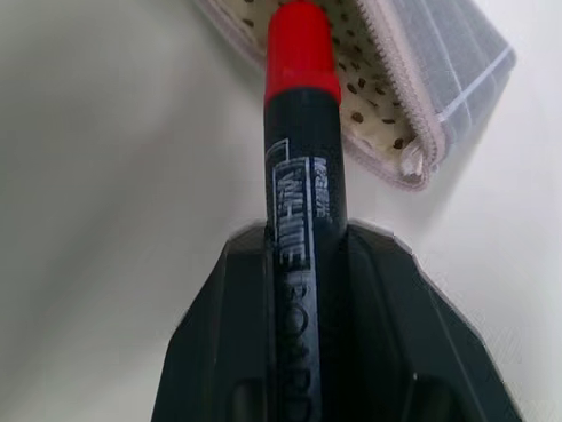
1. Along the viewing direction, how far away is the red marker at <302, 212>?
around 8.4 centimeters
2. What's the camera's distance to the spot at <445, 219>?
around 16.6 centimeters
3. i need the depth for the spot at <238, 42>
around 15.0 centimeters
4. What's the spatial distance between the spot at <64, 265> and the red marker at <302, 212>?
around 7.4 centimeters
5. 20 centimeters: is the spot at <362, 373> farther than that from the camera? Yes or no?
no
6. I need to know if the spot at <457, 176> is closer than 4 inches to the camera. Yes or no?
no
